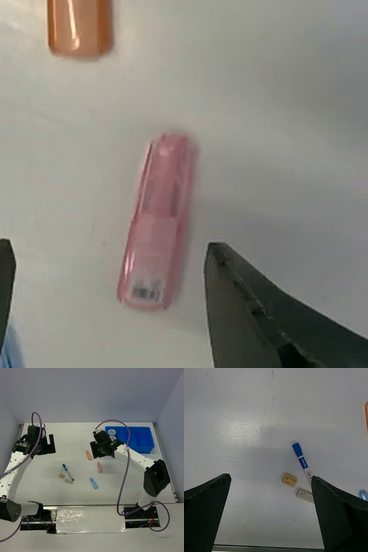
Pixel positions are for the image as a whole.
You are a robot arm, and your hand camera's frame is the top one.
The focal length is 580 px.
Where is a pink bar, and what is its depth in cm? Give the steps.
Position in the image: (156, 223)
Edge pixels: (144, 310), (178, 132)
Apparent span = sqrt((178 - 144)^2 + (310 - 132)^2) = 181 px
Actual span ≈ 8.8 cm
Distance = focal length * actual span / apparent span = 580 * 8.8 / 181 = 28.2 cm
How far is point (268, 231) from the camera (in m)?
0.275
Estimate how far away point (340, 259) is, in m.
0.275
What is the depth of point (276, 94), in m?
0.261
